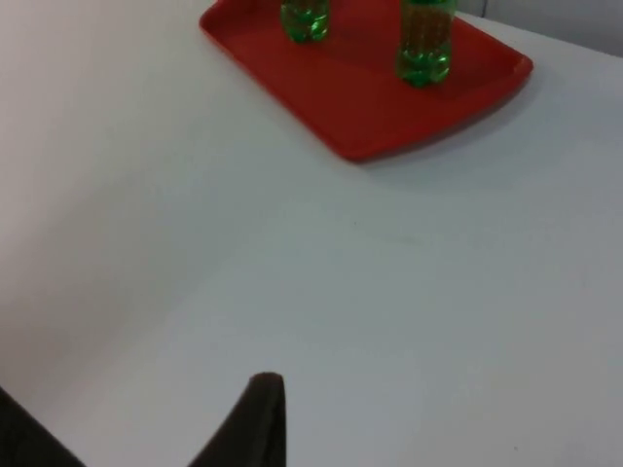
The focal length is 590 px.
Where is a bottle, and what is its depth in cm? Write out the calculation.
Pixel: (424, 53)
Edges: (400, 41), (450, 44)
Size in pixels = sqrt((450 - 400)^2 + (44 - 41)^2) = 50 px
Actual size ≈ 5.2 cm
Distance = focal length * actual size / size in pixels = 590 * 5.2 / 50 = 61.4 cm
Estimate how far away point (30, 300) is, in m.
0.50
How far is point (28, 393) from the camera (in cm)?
44.4
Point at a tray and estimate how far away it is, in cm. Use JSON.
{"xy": [338, 83], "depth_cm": 67.4}
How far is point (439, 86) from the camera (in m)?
0.66
